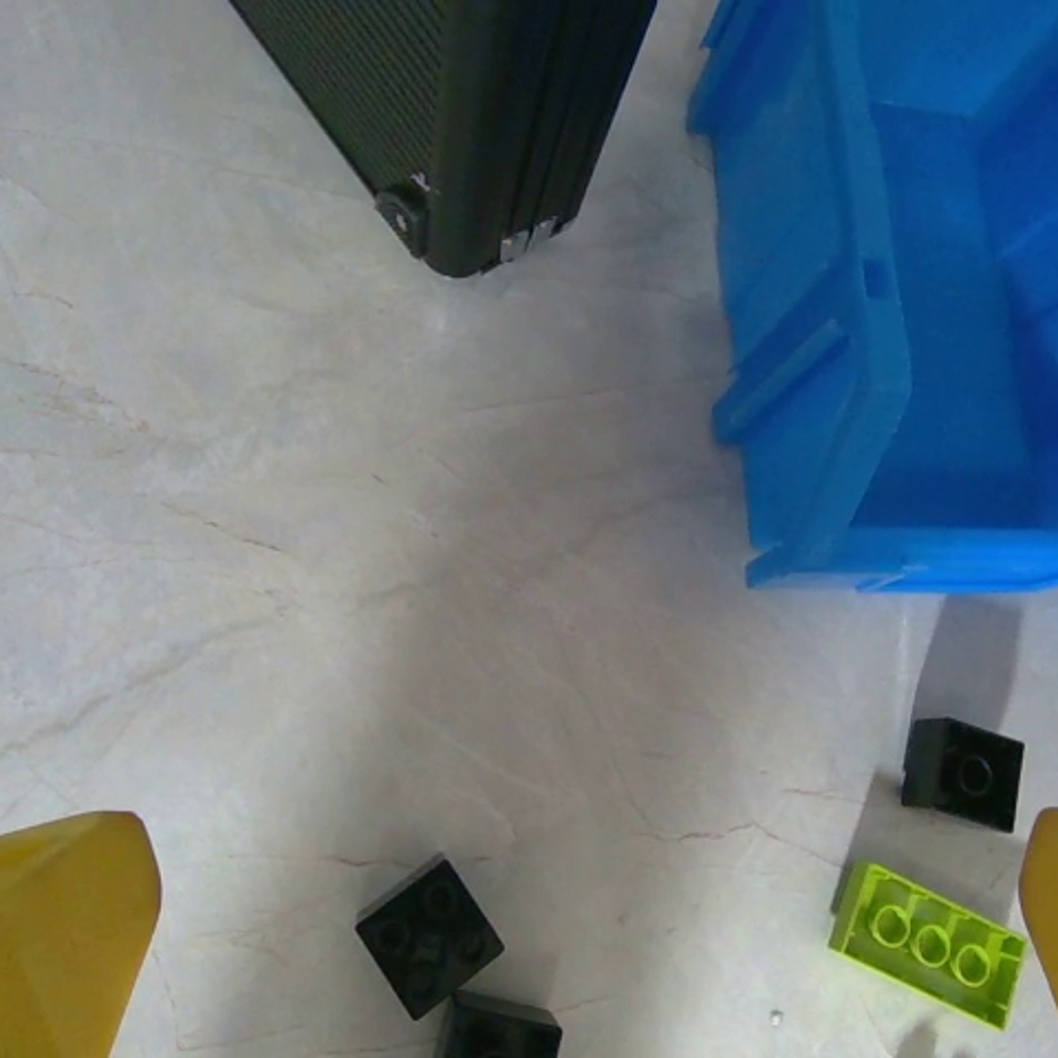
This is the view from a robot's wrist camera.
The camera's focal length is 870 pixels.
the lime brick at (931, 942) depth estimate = 28.9 cm
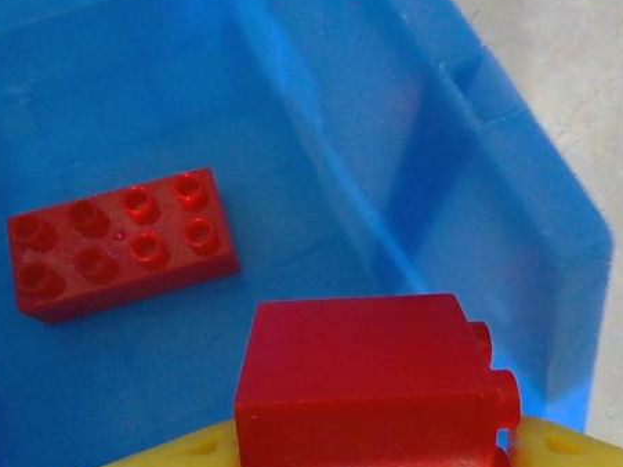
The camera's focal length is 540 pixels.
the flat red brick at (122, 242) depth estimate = 16.7 cm
